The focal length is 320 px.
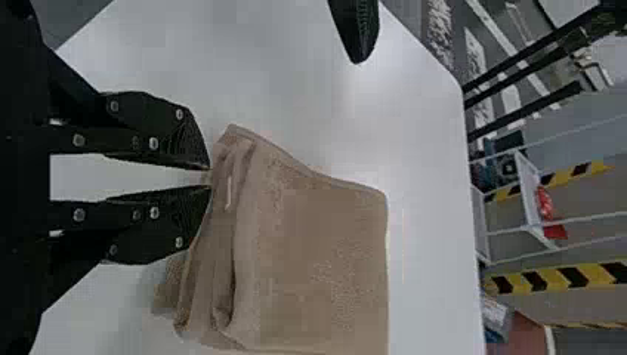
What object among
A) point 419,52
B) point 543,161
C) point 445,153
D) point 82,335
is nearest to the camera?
point 82,335

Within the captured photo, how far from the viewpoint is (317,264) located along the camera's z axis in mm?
289

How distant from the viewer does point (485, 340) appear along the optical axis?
1.842 metres

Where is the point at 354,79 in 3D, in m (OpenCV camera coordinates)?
(0.056, -0.152, 0.504)

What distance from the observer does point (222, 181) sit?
26.2cm

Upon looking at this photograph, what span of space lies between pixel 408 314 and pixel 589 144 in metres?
2.285

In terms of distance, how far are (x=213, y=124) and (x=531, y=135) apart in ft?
8.672

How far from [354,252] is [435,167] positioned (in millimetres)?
313

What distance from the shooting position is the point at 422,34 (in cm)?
298.0

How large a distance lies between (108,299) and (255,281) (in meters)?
0.098

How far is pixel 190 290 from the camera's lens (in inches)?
9.22

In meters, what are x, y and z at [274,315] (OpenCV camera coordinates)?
(-0.034, 0.109, 0.250)

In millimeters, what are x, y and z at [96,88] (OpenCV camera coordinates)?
(-178, -71, 256)

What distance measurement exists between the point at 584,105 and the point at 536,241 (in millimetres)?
1008

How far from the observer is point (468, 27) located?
4044 millimetres

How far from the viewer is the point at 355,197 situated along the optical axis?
0.331 meters

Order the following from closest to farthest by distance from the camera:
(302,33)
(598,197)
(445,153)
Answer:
(302,33), (445,153), (598,197)

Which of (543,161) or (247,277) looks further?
(543,161)

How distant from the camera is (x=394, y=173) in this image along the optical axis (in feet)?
1.570

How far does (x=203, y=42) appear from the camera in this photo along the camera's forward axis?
342 millimetres

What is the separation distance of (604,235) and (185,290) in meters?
2.202

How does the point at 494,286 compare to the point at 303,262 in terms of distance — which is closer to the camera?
the point at 303,262

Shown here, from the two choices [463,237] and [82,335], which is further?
[463,237]
